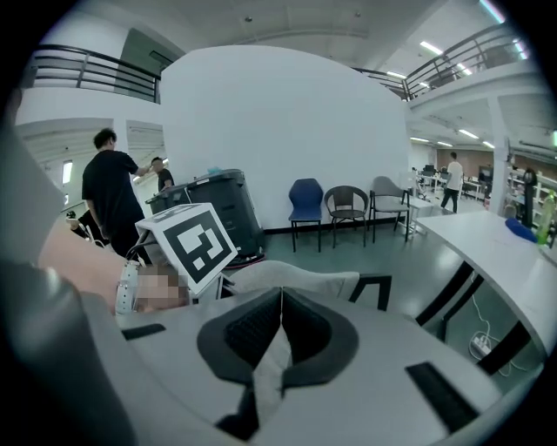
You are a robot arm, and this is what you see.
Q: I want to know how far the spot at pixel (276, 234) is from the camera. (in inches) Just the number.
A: 84.1
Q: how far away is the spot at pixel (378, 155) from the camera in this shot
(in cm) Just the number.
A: 151.2
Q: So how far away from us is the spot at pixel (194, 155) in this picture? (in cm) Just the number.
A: 175.0
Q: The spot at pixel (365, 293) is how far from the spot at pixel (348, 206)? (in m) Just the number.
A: 1.213
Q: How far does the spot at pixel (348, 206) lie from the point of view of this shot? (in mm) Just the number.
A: 1754
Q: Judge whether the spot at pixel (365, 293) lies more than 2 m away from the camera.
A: No.
